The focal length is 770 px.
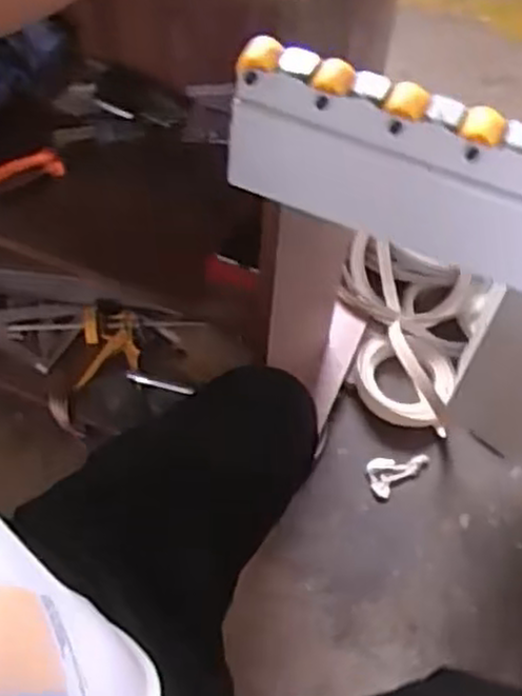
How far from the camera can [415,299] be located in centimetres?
146.7

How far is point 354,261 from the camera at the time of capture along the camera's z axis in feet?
4.721

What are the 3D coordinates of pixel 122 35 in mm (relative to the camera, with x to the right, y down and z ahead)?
(-188, -424, 1077)

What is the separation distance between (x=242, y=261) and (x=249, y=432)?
0.716 ft

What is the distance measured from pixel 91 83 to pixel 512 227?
0.701 metres

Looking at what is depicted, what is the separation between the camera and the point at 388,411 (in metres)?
1.322

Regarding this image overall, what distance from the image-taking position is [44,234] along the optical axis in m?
0.932

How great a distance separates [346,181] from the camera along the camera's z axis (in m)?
0.524

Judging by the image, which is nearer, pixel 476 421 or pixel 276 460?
pixel 276 460

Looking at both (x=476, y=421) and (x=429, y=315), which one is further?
(x=429, y=315)

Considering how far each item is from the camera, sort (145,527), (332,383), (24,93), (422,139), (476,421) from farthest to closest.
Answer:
(332,383)
(476,421)
(24,93)
(145,527)
(422,139)

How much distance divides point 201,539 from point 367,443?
24.13 inches

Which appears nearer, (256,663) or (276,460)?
(276,460)

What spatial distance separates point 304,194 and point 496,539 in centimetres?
86.6

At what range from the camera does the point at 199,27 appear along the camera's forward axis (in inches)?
40.65

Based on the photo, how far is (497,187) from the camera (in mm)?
483

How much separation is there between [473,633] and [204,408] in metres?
0.658

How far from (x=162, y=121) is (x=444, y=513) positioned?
29.08 inches

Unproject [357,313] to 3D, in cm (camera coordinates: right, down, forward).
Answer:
(17.2, -6.1, 138.5)

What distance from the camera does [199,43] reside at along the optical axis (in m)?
1.055

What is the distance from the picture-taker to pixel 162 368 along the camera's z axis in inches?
50.05

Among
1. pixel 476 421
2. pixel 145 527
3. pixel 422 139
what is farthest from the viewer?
pixel 476 421

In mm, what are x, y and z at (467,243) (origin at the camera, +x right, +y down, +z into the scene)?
(137, -69, 518)
